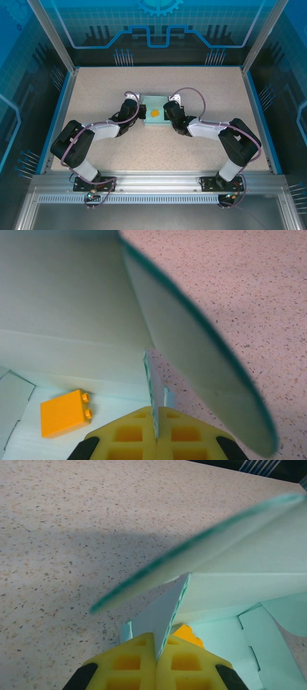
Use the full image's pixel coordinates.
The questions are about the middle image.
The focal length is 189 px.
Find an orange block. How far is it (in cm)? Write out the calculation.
Location: (64, 412)
Endpoints: (58, 396), (71, 431)
Span in the image = √((71 - 58)² + (431 - 396)²) = 37 px
Physical span ≈ 3.3 cm
Depth = focal length · physical span / span in the image = 189 · 3.3 / 37 = 16.9 cm
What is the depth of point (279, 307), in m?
0.246
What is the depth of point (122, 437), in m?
0.072
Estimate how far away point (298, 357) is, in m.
0.209
